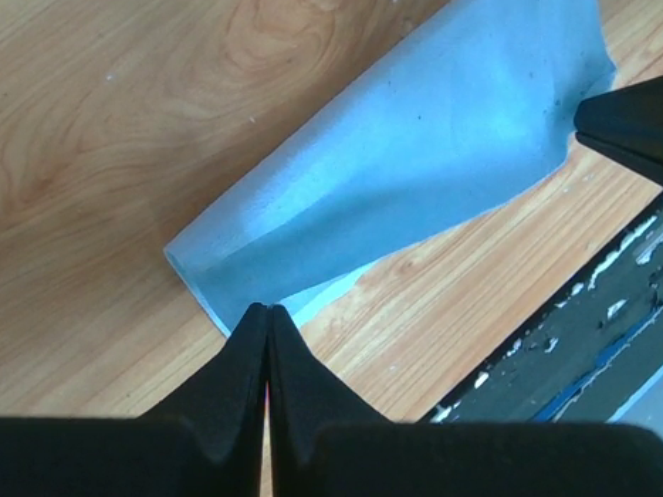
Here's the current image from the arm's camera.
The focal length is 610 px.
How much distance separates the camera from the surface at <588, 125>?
The depth is 18.4 centimeters.
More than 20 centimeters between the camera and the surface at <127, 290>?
nope
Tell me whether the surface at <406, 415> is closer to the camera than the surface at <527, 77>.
nope
